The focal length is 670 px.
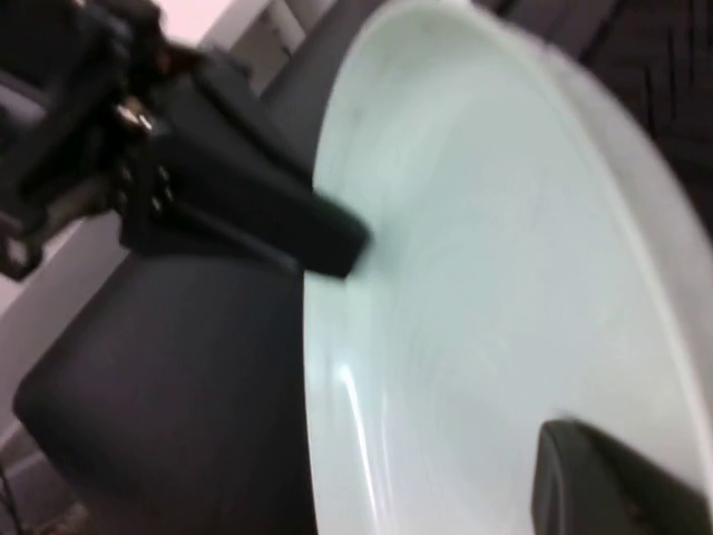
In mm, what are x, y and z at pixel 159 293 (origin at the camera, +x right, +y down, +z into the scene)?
(-189, 11, 660)

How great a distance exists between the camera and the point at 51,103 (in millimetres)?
188

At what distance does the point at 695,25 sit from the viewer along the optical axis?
52.4 cm

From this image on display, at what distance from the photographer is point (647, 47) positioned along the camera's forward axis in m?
0.531

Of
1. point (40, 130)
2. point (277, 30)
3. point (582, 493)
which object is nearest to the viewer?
point (582, 493)

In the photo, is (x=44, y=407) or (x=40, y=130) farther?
(x=44, y=407)

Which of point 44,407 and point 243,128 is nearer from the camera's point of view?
point 243,128

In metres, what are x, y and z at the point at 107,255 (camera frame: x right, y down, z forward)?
(-0.282, -0.030, 0.778)

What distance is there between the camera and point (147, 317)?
2.141 feet

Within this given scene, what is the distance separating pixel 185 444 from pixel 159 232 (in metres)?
0.374

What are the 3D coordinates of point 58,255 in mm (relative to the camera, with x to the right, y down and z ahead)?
(-326, -29, 752)

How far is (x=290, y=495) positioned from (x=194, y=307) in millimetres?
222

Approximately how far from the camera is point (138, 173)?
19.8cm

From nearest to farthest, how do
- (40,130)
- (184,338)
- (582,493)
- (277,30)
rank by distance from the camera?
(582,493), (40,130), (184,338), (277,30)

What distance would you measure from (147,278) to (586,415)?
619 mm

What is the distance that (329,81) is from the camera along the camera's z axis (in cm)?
74.4

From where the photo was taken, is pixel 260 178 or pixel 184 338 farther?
pixel 184 338

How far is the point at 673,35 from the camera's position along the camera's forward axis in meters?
0.527

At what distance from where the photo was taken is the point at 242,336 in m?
0.578

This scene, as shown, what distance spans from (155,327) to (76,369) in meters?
0.097

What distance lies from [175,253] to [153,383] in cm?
41.6

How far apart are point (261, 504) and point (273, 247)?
0.322 m

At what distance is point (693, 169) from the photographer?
461 mm
